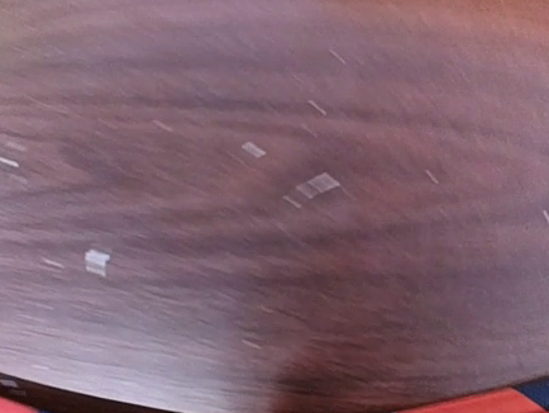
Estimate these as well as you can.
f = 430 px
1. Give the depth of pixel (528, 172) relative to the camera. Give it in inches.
4.2 in
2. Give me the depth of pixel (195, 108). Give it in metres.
0.118 m
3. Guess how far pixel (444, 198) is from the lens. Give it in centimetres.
10.8 cm
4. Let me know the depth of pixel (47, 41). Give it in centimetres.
12.9 cm
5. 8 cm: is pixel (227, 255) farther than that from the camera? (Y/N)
Y
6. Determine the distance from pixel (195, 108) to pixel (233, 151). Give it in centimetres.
1.7 cm
